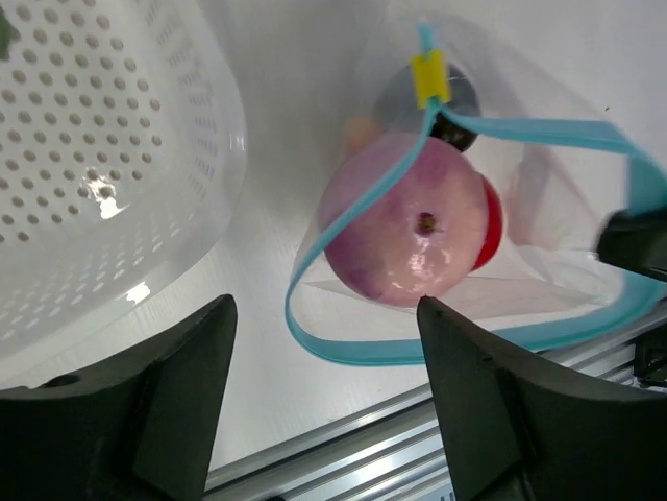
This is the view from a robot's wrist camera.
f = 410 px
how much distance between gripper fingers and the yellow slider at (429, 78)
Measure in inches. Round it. 3 inches
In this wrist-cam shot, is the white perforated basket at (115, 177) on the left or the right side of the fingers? Left
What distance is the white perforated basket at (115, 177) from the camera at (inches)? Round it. 10 inches
